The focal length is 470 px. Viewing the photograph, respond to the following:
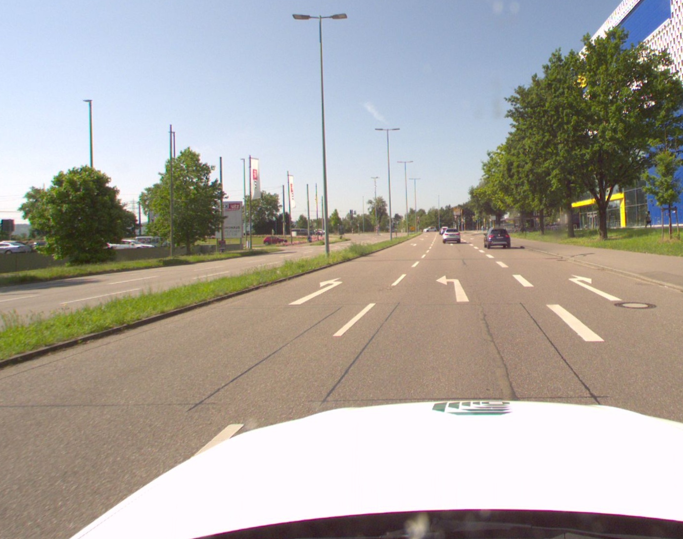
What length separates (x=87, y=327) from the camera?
27.3 feet

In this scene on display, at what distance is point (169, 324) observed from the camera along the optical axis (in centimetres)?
879

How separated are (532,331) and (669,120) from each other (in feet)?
92.7

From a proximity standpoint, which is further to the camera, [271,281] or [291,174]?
[291,174]

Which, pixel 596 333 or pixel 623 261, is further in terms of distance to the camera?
pixel 623 261

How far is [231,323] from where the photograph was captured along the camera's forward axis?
8.62 metres

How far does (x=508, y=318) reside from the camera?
7.41 metres

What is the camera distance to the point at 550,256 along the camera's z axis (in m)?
22.3

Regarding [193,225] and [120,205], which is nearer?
[120,205]

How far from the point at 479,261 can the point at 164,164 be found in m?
38.4

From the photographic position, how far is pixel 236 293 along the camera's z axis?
12398 mm

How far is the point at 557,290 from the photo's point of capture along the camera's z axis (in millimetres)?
10241

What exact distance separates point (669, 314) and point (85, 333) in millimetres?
8988

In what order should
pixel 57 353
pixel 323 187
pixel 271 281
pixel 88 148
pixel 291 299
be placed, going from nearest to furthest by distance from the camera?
1. pixel 57 353
2. pixel 291 299
3. pixel 271 281
4. pixel 323 187
5. pixel 88 148

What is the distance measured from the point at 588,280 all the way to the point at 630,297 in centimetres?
350

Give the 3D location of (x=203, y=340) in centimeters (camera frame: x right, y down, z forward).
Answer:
(-175, 93, 734)

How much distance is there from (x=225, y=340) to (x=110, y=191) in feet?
109

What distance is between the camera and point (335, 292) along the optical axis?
11822mm

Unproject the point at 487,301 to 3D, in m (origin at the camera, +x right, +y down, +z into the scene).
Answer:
(2.94, 0.66, 9.24)

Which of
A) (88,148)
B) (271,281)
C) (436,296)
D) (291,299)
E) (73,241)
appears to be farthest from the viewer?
(88,148)

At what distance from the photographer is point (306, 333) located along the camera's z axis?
291 inches

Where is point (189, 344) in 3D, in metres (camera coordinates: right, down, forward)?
(-1.89, 0.94, 7.19)

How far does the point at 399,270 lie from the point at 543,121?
19.2m
